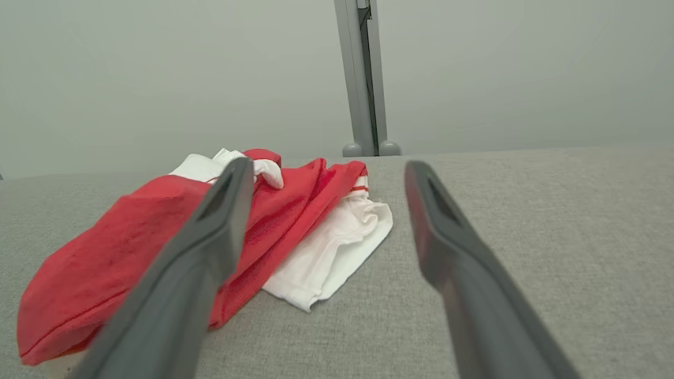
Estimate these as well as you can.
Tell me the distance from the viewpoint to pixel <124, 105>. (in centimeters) 78.1
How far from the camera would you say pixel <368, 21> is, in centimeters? 60.9
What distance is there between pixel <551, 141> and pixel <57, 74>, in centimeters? 97.8
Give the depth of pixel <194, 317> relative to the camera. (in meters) 0.071
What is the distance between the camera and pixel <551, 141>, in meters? 0.657
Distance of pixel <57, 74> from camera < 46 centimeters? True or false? false
